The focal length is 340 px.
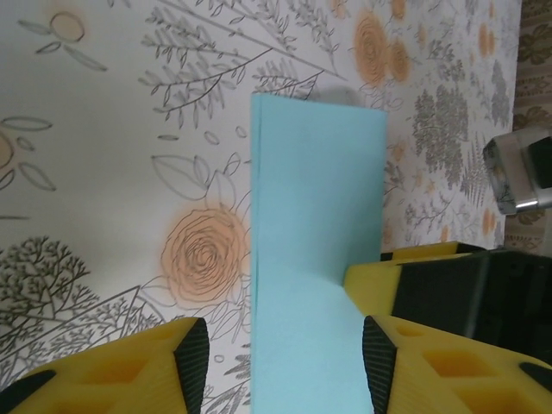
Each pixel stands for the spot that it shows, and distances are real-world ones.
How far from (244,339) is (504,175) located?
0.497 ft

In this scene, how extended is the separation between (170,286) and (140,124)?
6.0cm

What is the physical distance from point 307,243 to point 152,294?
0.266ft

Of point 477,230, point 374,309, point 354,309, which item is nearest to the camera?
point 374,309

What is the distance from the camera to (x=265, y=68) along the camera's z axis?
15.4 centimetres

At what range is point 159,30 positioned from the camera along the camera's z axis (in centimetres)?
11.7

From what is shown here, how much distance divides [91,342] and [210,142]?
82 millimetres

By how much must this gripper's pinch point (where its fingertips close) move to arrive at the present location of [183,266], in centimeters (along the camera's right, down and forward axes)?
(-3.9, -1.2, 3.6)

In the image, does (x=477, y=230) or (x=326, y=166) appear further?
(x=477, y=230)

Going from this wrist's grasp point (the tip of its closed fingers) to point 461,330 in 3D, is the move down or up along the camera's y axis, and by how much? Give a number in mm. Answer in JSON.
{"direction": "down", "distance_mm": 18}

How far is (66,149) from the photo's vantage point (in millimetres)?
99

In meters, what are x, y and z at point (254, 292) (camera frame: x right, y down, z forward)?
(-0.012, 0.040, 0.158)

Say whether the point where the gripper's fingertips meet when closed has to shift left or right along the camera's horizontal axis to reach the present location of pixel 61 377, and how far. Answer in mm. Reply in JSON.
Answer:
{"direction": "left", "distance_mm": 43}

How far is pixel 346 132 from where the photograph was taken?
0.187m

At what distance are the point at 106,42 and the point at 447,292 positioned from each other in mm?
160

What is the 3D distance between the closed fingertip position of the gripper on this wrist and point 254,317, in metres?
0.069

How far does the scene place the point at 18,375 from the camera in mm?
94

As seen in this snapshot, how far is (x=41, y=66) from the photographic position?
0.093 meters

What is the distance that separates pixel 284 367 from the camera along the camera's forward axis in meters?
0.173

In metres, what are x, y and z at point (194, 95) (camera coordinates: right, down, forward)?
(-0.032, -0.043, 0.129)

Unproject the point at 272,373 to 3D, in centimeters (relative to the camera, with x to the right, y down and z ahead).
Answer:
(-0.3, 8.4, 16.9)

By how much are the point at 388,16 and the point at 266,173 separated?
0.162 metres

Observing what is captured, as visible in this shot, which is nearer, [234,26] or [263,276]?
[234,26]

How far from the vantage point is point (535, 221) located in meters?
0.560

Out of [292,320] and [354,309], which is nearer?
[292,320]

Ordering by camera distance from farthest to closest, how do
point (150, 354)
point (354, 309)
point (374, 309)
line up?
point (354, 309), point (374, 309), point (150, 354)

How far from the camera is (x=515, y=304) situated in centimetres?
14.0
